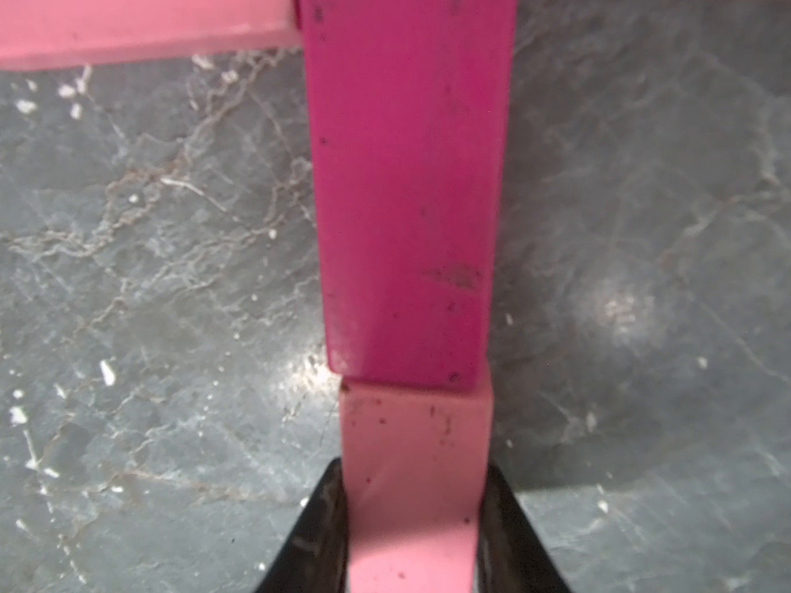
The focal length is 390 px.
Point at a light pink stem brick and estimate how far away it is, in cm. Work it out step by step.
Pixel: (415, 430)
Edges: (343, 480), (485, 480)
Apparent span = 485 - 343 = 142 px
Physical span: about 2.9 cm
Distance = focal length * physical span / apparent span = 390 * 2.9 / 142 = 8.0 cm
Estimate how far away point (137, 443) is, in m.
0.107
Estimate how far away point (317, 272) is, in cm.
8.2
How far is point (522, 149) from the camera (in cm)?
6.9
